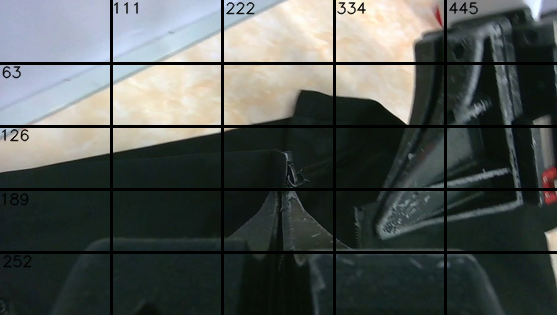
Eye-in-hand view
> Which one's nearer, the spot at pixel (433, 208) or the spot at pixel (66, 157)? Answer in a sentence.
In the depth comparison of the spot at pixel (433, 208) and the spot at pixel (66, 157), the closer one is the spot at pixel (433, 208).
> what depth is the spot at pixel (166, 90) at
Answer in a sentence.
The spot at pixel (166, 90) is at a depth of 26.2 centimetres.
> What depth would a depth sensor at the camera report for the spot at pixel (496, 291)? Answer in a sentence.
The camera sees the spot at pixel (496, 291) at a depth of 28.2 centimetres.
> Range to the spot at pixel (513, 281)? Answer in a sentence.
Relative to the camera, the spot at pixel (513, 281) sits at a depth of 28.9 centimetres.
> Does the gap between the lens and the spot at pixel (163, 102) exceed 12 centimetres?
Yes
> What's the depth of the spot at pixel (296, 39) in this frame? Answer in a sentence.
The image puts the spot at pixel (296, 39) at a depth of 32.7 centimetres.
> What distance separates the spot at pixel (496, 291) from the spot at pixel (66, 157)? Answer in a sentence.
The real-world distance between the spot at pixel (496, 291) and the spot at pixel (66, 157) is approximately 41.4 centimetres.
